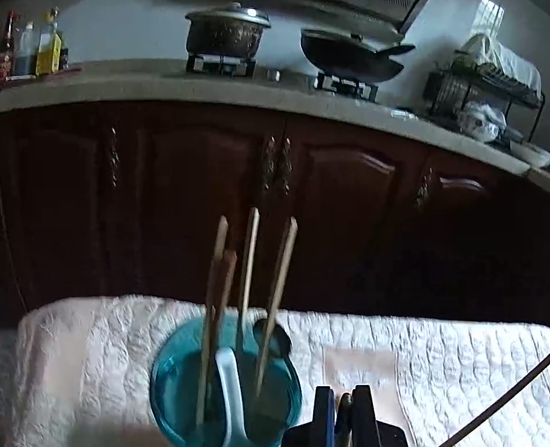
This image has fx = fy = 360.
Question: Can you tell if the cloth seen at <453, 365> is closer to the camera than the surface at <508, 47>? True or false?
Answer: true

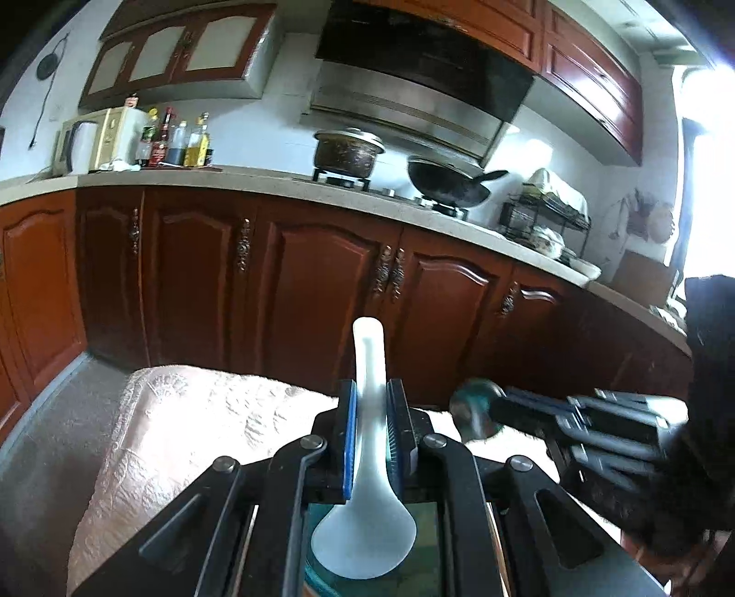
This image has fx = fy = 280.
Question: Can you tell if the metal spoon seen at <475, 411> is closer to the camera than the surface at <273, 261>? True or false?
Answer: true

